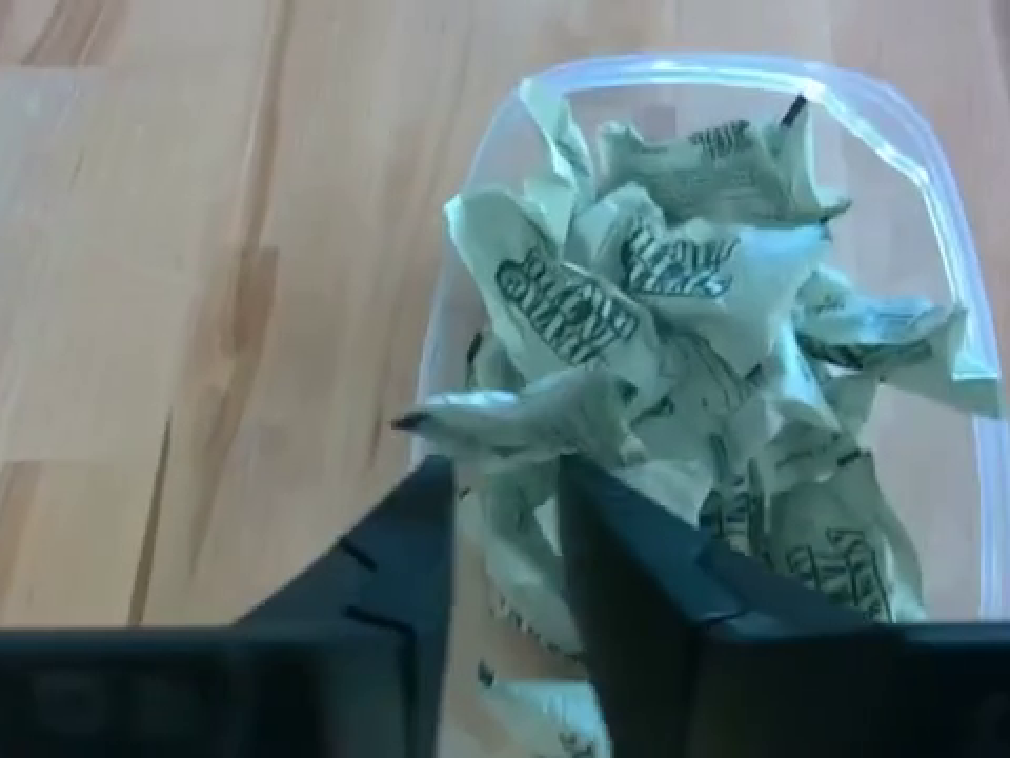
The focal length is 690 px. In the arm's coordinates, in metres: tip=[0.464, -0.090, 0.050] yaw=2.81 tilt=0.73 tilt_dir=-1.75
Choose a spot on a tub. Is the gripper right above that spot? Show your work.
Tub: pixel (964, 274)
Going straight down, the gripper lands at: (522, 503)
Offset right in the picture ≈ 0.111 m
Offset up in the picture ≈ 0.062 m
Picture right, in the arm's axes = (cos(yaw), sin(yaw)) = (cos(2.81), sin(2.81)) = (-0.946, 0.326)
Picture up, in the arm's axes = (-sin(yaw), cos(yaw)) = (-0.326, -0.946)
Move = offset right · picture right + offset up · picture up = 0.111 · (-0.946, 0.326) + 0.062 · (-0.326, -0.946) = (-0.125, -0.022) m
New position = tip + move = (0.464, -0.090) + (-0.125, -0.022) = (0.339, -0.112) m
Distance to move = √((-0.125)² + (-0.022)²) = 0.127 m
Lined up (within 0.02 m)? 0.127 ≥ 0.02, so no
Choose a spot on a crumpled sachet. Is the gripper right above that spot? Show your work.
Crumpled sachet: pixel (510, 417)
Going straight down, the gripper lands at: (522, 503)
Offset right in the picture ≈ -0.001 m
Offset up in the picture ≈ 0.012 m
Picture right, in the arm's axes = (cos(yaw), sin(yaw)) = (cos(2.81), sin(2.81)) = (-0.946, 0.326)
Picture up, in the arm's axes = (-sin(yaw), cos(yaw)) = (-0.326, -0.946)
Move = offset right · picture right + offset up · picture up = -0.001 · (-0.946, 0.326) + 0.012 · (-0.326, -0.946) = (-0.003, -0.012) m
New position = tip + move = (0.464, -0.090) + (-0.003, -0.012) = (0.461, -0.102) m
Distance to move = √((-0.003)² + (-0.012)²) = 0.012 m
Lined up (within 0.02 m)? 0.012 < 0.02, so yes
